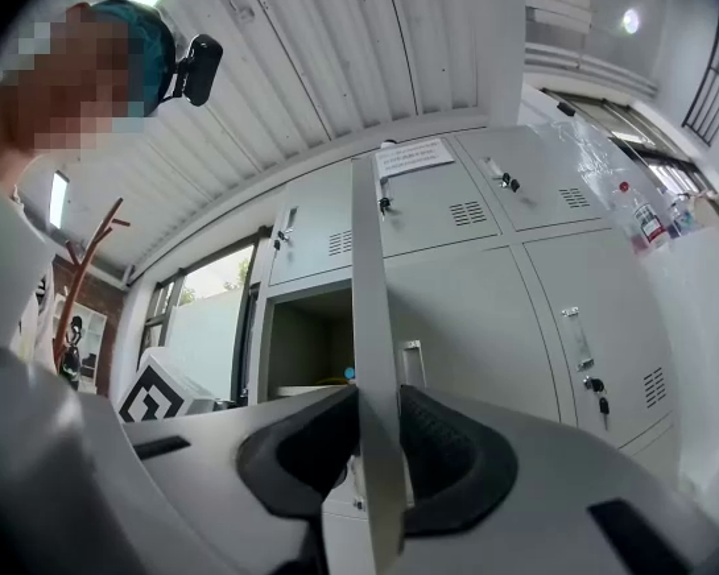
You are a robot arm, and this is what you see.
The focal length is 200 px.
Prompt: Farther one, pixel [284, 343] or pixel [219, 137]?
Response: pixel [219, 137]

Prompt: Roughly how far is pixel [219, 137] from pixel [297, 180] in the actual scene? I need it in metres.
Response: 1.424

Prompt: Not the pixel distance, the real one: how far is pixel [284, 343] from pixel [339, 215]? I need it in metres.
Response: 0.365

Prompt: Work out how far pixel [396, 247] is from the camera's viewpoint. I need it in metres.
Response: 0.405

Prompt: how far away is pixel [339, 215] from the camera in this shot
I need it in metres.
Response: 0.508

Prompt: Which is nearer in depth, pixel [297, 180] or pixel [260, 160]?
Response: pixel [297, 180]

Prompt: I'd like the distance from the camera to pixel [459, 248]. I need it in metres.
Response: 0.353

